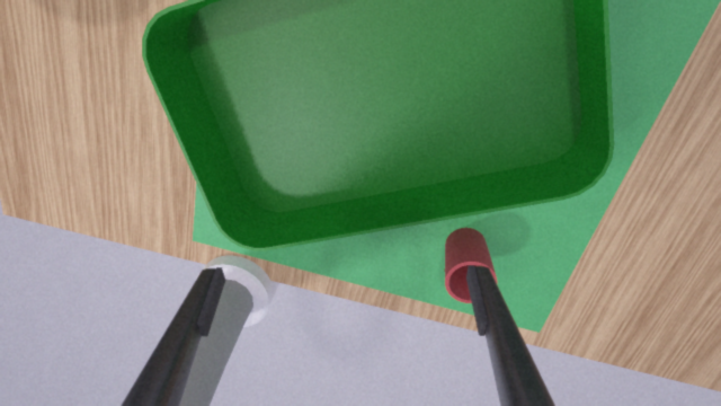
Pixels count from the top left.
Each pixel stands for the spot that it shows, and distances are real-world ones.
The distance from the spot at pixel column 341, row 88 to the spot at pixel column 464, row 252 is 19.0 cm.
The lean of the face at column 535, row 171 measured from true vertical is 0 deg.
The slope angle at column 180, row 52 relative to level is 90 deg.
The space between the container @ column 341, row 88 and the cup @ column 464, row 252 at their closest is 5.1 cm.
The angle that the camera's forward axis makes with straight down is 28 deg.
